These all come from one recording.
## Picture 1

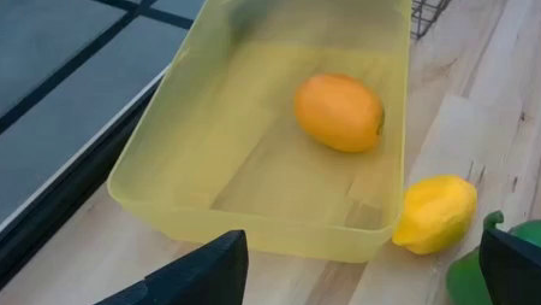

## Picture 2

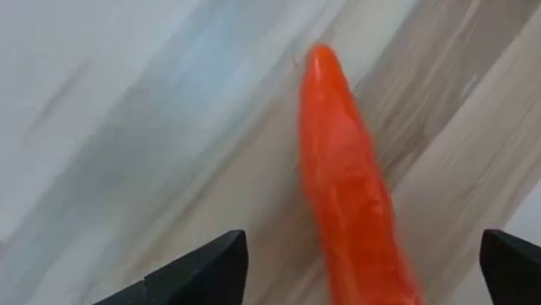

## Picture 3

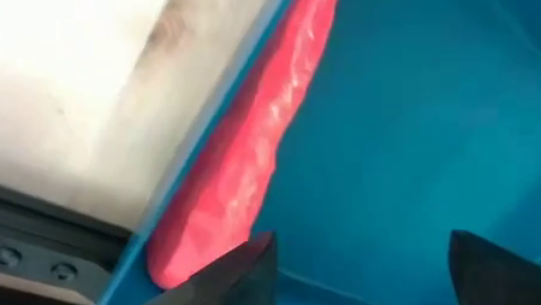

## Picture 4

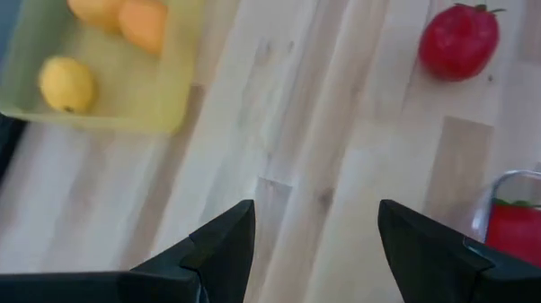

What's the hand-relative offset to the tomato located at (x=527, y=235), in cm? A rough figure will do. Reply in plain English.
The tomato located at (x=527, y=235) is 16 cm right, 7 cm down and 9 cm forward.
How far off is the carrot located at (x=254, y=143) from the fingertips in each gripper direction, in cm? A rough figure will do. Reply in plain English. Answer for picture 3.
The fingertips need to go 4 cm left, 2 cm up and 4 cm forward.
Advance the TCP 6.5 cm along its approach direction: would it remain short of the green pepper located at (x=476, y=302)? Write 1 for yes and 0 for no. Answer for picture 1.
1
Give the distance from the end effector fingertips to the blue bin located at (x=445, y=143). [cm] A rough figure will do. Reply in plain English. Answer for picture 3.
About 11 cm.
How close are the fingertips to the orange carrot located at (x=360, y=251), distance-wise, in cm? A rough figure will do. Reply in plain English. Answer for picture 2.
About 1 cm straight-line.
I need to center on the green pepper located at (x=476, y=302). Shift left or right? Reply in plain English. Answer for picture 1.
It's right for the green pepper located at (x=476, y=302).
